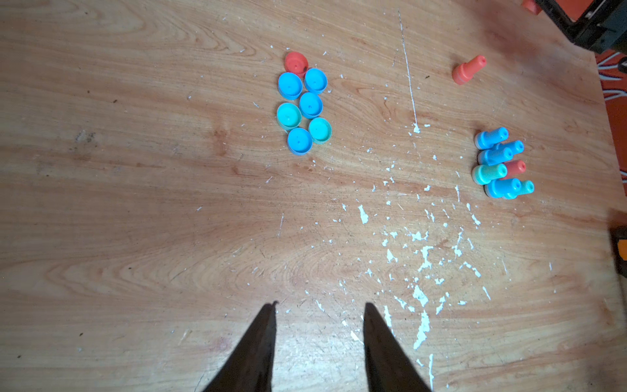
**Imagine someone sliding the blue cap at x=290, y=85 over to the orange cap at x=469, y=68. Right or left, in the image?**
Right.

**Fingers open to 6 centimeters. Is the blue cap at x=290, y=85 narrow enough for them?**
Yes.

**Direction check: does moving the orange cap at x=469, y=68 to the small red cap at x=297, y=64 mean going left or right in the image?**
Left.

